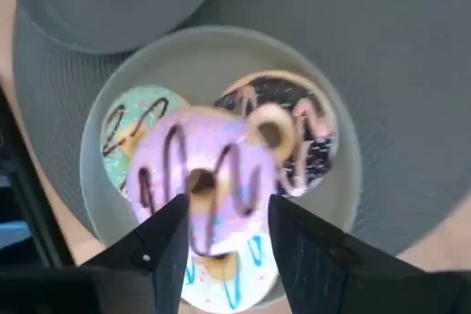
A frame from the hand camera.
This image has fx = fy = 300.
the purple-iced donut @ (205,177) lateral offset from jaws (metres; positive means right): -0.01
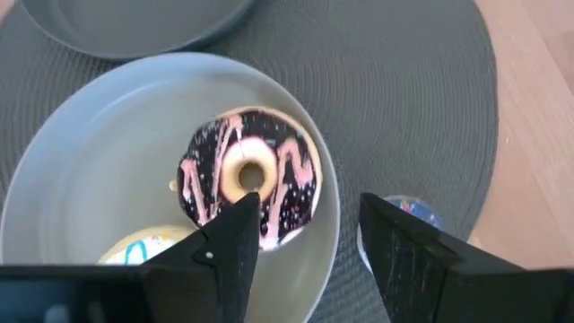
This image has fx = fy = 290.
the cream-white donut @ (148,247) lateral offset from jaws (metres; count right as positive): -0.08
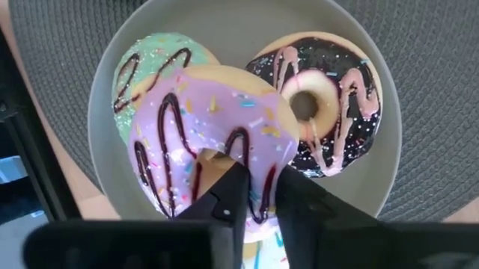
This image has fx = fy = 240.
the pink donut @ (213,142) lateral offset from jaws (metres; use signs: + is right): -0.02
